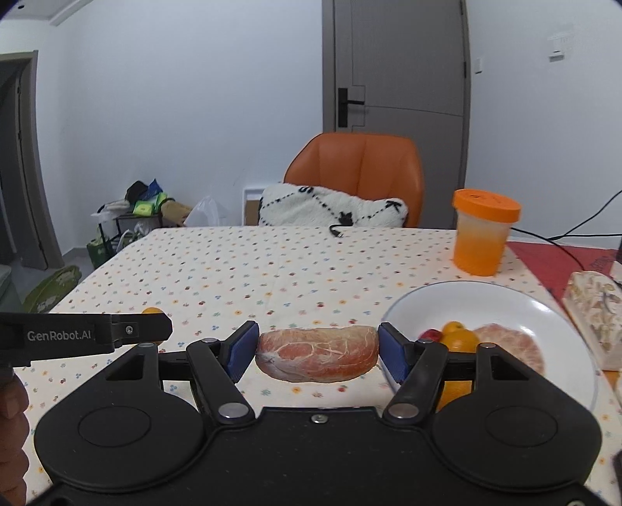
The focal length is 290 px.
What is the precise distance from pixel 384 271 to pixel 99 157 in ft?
7.608

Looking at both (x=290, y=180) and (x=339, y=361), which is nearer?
(x=339, y=361)

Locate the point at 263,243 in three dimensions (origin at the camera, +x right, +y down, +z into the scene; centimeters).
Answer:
(-9.4, -2.2, 48.0)

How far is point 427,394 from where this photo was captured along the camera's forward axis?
6.2cm

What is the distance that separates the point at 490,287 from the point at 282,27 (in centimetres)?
175.8

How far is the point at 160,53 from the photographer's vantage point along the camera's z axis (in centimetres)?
134.2

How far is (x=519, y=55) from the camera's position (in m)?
0.811

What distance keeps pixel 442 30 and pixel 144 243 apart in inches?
73.11

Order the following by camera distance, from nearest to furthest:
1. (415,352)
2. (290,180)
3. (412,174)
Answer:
(415,352) → (412,174) → (290,180)

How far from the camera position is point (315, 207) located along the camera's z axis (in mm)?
871

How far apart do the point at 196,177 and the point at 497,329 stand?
1.873m

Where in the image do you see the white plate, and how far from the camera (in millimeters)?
[552, 311], 225 millimeters

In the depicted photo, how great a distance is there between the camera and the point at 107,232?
180.2 centimetres

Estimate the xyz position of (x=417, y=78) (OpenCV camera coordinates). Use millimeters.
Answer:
(567, -1033, 1391)

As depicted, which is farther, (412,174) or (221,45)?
(221,45)

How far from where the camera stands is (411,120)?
4.948 feet

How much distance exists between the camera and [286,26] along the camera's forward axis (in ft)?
4.247

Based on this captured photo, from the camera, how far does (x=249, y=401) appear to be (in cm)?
20.6
